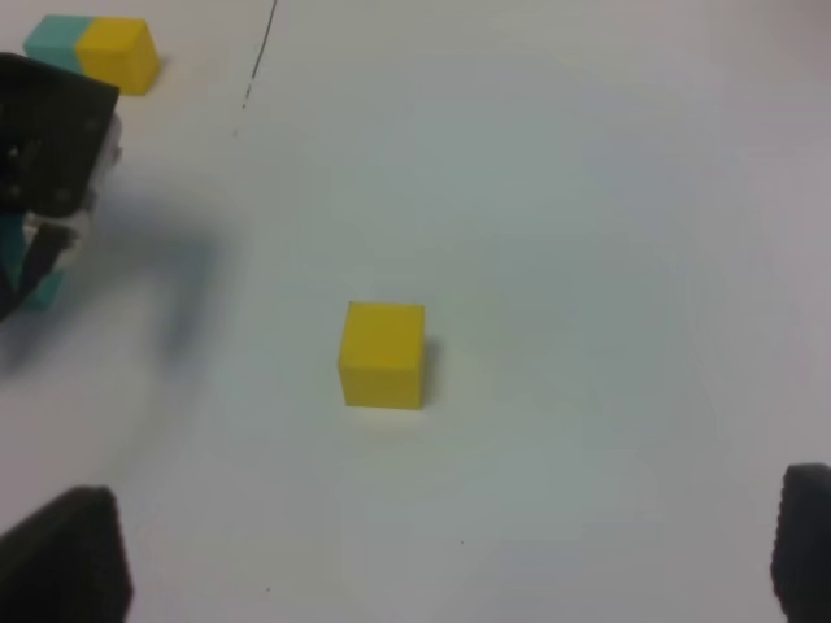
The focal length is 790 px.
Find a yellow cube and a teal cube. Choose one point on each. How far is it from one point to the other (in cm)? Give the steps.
Yellow cube: at (382, 347), depth ≈ 38.5 cm
Teal cube: at (49, 44), depth ≈ 55.0 cm
Offset in the image plane ≈ 31.1 cm
Depth offset = 55.0 - 38.5 = 16.5 cm
Straight-line distance = sqrt(offset in the image plane^2 + depth offset^2) = sqrt(31.1^2 + 16.5^2) = 35.2 cm
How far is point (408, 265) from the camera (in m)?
0.468
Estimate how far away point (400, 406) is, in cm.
40.3
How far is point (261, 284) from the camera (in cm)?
45.9
